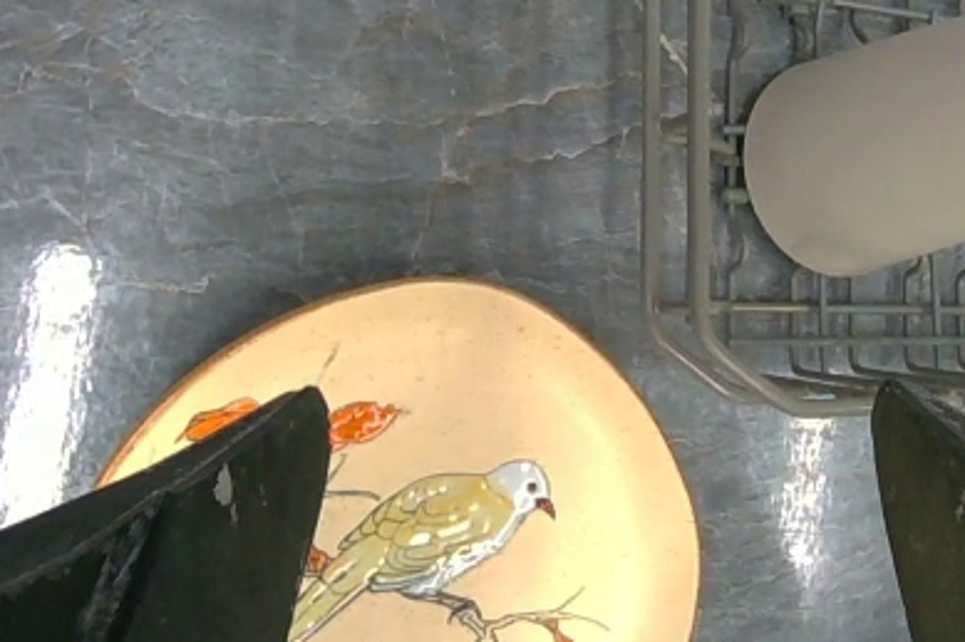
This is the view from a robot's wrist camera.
> Which direction, left or right, would you tug the cup to get it nearer the middle of the image? Answer in JSON.
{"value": "left"}
> Which side of the image centre is crowded by the cup, left or right? Answer in JSON.
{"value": "right"}
